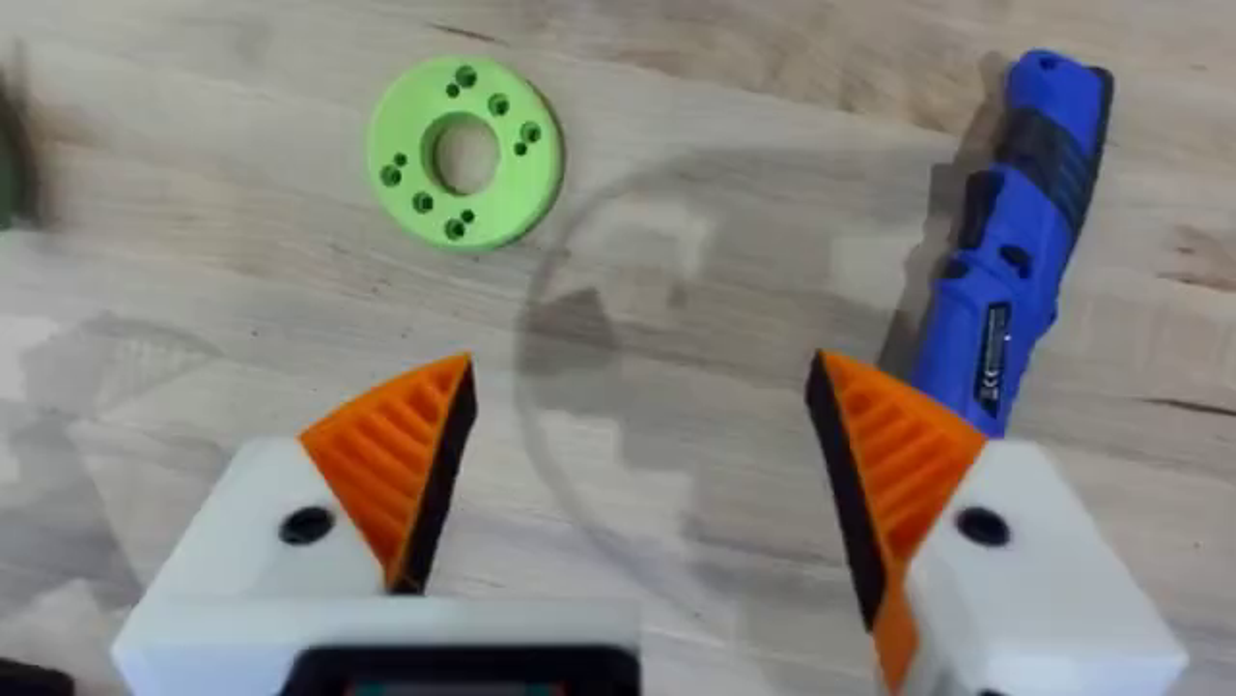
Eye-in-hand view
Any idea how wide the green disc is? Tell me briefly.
9.0 cm, roughly.
